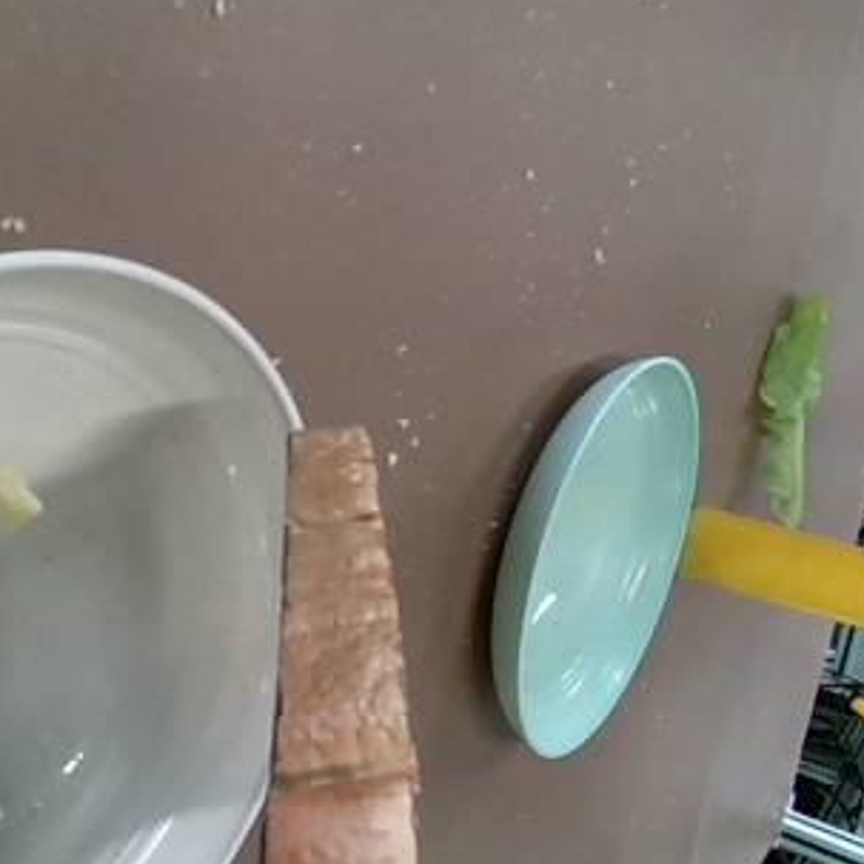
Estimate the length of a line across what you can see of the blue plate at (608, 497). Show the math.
True span ~ 19.1 cm
Edges: (527, 743), (655, 358)
Apparent span = sqrt((655 - 527)**2 + (743 - 358)**2) = 406 px
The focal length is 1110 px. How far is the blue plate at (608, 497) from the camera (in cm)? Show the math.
Depth = focal length * true span / apparent span = 1110 * 19.1 / 406 = 52.2 cm
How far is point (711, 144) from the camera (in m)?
0.565
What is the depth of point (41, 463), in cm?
24.5
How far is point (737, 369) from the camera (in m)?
0.723
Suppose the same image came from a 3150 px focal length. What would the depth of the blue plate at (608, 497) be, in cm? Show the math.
Depth = focal length * true span / apparent span = 3150 * 19.1 / 406 = 148.2 cm
